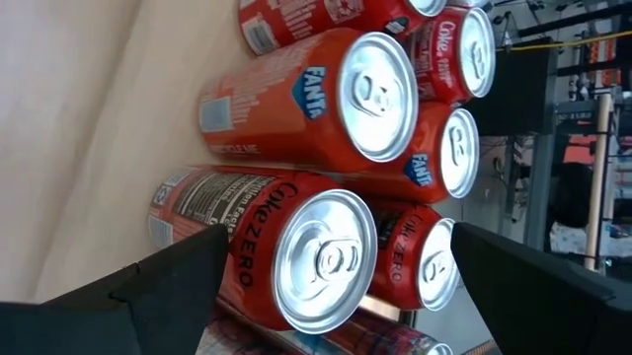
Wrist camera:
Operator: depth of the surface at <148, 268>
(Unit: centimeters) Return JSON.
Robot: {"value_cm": 7.2}
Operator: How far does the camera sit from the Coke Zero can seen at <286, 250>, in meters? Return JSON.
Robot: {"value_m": 0.103}
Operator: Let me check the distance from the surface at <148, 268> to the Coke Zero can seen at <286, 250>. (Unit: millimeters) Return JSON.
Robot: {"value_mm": 42}
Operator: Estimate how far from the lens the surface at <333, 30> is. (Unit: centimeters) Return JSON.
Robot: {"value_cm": 13.4}
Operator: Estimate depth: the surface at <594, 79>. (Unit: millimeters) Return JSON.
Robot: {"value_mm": 2368}
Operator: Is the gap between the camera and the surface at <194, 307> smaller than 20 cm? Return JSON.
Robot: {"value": true}
